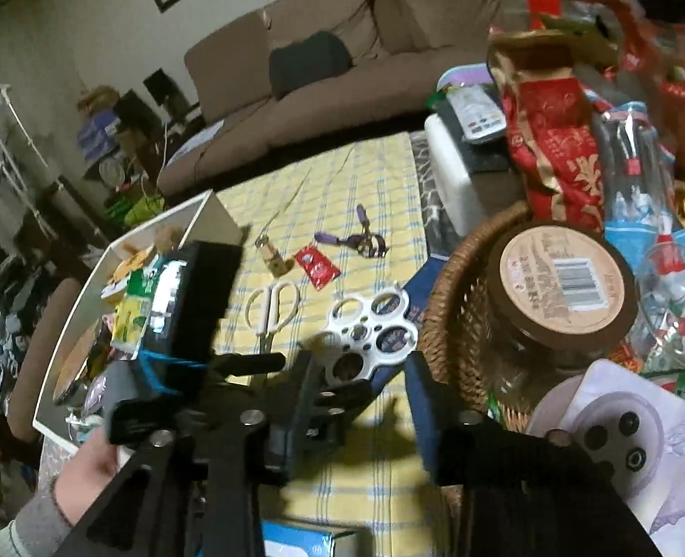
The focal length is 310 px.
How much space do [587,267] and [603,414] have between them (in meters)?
0.084

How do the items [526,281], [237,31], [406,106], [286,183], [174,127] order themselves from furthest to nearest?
[174,127]
[237,31]
[406,106]
[286,183]
[526,281]

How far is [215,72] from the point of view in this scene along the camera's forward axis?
1299mm

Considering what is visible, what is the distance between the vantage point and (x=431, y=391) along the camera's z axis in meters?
0.092

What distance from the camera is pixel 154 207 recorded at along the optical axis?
1411mm

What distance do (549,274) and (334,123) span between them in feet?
3.171

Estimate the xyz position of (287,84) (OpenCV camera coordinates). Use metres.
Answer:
(-0.256, -0.866, 1.173)

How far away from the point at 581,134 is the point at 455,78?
28.4cm

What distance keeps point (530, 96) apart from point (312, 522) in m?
0.364

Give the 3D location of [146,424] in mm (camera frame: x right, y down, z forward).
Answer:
(-90, 66, 108)

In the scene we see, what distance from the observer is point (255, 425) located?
3.03 inches

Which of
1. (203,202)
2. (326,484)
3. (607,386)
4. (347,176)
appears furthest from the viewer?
(347,176)

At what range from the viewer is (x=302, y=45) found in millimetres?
1081

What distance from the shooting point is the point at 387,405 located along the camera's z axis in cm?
23.8

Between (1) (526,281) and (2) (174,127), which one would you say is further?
(2) (174,127)

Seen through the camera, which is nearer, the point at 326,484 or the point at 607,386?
the point at 607,386

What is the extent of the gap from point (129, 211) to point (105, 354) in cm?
147.2

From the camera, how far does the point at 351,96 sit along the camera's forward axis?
0.906 m

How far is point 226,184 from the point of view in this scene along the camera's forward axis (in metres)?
1.152

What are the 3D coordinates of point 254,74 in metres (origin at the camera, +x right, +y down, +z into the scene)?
(-0.460, -1.029, 1.271)

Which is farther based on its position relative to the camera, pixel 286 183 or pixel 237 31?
pixel 237 31

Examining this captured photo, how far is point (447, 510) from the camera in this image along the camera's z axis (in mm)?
164

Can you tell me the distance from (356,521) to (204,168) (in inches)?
48.80
